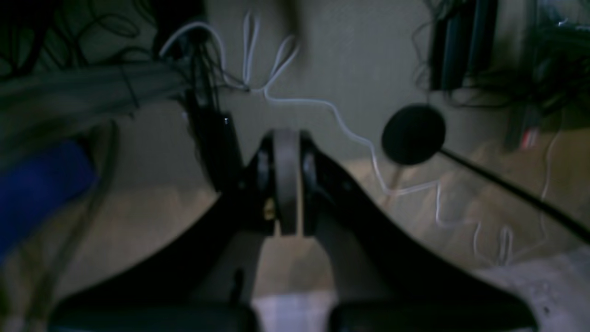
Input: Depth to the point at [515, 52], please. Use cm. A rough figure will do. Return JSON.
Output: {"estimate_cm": 37}
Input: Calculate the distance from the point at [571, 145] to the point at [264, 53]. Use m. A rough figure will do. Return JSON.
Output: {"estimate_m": 0.56}
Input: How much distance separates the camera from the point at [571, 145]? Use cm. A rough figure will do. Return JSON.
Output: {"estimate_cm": 44}
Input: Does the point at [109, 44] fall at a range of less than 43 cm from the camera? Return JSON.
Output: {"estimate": true}
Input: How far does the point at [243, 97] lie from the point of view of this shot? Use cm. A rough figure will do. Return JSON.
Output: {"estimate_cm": 36}
